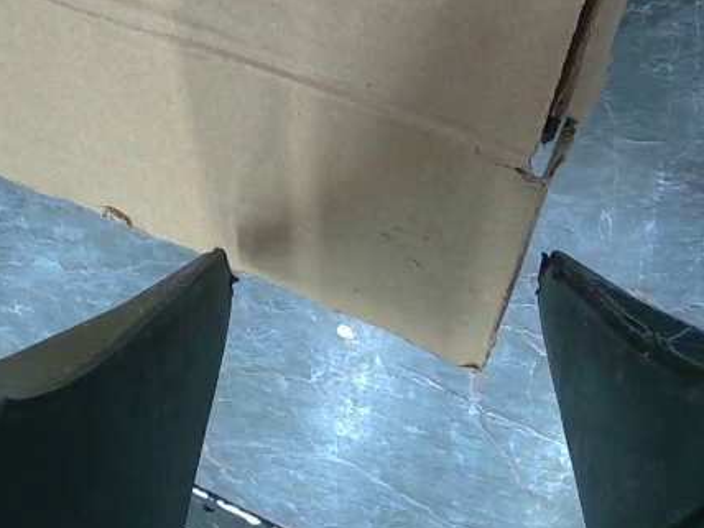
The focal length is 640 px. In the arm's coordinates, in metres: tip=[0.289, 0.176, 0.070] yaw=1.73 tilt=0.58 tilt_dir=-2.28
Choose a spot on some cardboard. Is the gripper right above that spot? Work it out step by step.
Cardboard: at (270, 28)
Going straight down, the gripper lands at: (381, 268)
Gap right in the image ≈ -0.017 m
Gap up in the image ≈ 0.056 m
Image right, in the arm's axes = (cos(yaw), sin(yaw)) = (cos(1.73), sin(1.73)) = (-0.159, 0.987)
Image up, in the arm's axes = (-sin(yaw), cos(yaw)) = (-0.987, -0.159)
Move = gap right * image right + gap up * image up = -0.017 * (-0.159, 0.987) + 0.056 * (-0.987, -0.159) = (-0.053, -0.026) m
Target = tip + move = (0.289, 0.176) + (-0.053, -0.026) = (0.236, 0.150) m
Distance to move = sqrt((-0.053)^2 + (-0.026)^2) = 0.059 m
Lined up (within 0.02 m)? 0.059 >= 0.02, so no
